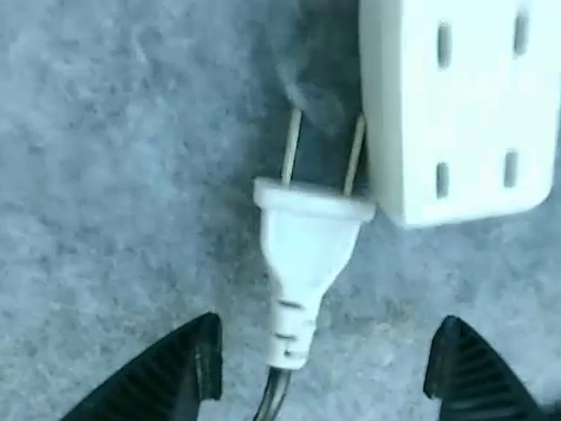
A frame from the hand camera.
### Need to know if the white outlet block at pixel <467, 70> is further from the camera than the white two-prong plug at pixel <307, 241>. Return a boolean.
false

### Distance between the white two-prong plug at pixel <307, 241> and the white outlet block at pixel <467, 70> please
The straight-line distance between the white two-prong plug at pixel <307, 241> and the white outlet block at pixel <467, 70> is 4.3 centimetres.

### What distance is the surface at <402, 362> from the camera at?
The distance between the camera and the surface at <402, 362> comes out to 13.2 centimetres.

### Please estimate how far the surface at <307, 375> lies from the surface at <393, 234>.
The Euclidean distance from the surface at <307, 375> to the surface at <393, 234> measures 4.3 centimetres.

